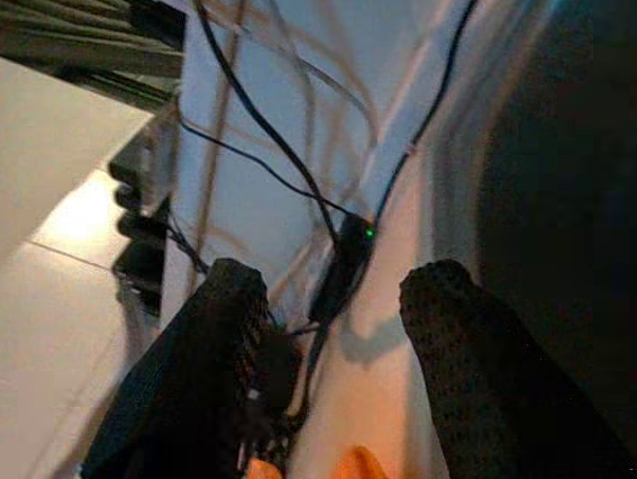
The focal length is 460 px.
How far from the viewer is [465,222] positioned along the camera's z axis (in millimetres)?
275

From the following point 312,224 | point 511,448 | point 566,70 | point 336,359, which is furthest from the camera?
point 312,224

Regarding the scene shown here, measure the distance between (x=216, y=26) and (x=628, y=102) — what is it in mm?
316

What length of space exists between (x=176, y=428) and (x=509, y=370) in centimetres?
5.1

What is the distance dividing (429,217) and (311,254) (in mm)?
260

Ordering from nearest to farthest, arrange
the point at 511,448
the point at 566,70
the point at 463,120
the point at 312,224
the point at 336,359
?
the point at 511,448 → the point at 566,70 → the point at 463,120 → the point at 336,359 → the point at 312,224

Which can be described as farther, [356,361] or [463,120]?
[356,361]

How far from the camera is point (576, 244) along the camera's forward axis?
262mm

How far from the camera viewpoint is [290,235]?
572mm

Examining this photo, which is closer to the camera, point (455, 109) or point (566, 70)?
point (566, 70)

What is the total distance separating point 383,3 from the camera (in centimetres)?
37.8

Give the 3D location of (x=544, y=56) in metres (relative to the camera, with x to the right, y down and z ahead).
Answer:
(0.142, -0.115, 0.283)

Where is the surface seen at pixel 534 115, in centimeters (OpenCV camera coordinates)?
(13.8, -7.9, 28.9)

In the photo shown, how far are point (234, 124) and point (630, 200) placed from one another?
0.357 m

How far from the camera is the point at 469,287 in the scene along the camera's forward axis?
0.298 feet

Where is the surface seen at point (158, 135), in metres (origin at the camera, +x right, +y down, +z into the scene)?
(-0.161, -0.104, 0.443)

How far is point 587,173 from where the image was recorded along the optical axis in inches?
11.15

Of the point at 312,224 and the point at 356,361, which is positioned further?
the point at 312,224

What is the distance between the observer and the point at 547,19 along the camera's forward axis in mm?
276

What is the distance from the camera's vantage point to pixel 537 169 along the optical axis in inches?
11.13

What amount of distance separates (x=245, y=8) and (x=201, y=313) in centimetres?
38.0

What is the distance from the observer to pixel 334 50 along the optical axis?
0.409 meters

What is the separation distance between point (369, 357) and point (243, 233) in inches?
11.11
